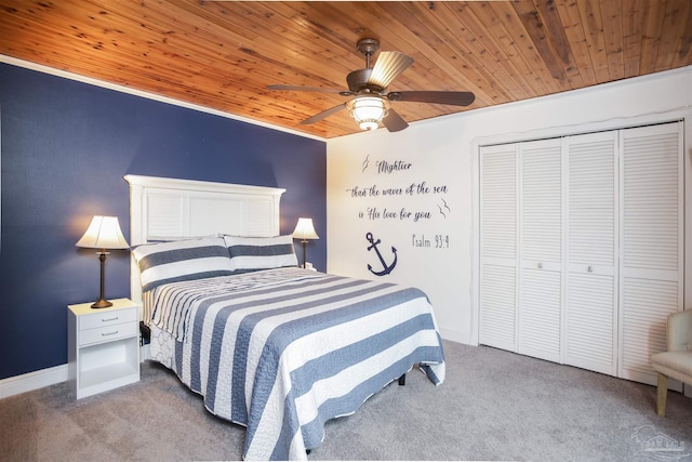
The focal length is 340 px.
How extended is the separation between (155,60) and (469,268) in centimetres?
331

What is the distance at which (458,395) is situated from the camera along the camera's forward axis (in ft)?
8.15

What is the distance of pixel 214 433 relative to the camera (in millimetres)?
2004

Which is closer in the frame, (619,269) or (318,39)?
(318,39)

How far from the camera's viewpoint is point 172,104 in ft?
10.8

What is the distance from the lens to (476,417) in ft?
7.27

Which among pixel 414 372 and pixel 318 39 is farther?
pixel 414 372

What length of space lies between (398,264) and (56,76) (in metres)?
3.60

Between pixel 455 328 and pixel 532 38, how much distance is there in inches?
107

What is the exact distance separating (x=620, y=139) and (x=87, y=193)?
14.3ft

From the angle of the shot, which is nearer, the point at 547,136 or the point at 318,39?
the point at 318,39

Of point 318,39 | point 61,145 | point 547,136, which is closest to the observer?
point 318,39

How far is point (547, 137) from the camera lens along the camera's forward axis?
314cm

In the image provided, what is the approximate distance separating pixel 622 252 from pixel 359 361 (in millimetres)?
2362

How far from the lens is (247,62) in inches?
99.1

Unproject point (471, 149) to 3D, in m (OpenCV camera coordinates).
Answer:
(1.30, -0.84, 3.55)

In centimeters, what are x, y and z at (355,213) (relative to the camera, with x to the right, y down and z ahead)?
(12, -23, 456)

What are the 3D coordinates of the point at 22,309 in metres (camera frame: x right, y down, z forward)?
(-2.37, 0.58, 2.52)

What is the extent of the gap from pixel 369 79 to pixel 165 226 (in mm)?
2357

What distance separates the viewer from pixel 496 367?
118 inches

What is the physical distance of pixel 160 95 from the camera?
126 inches

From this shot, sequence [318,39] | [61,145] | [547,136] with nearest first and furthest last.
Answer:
[318,39] → [61,145] → [547,136]

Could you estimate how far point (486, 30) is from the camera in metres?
2.08
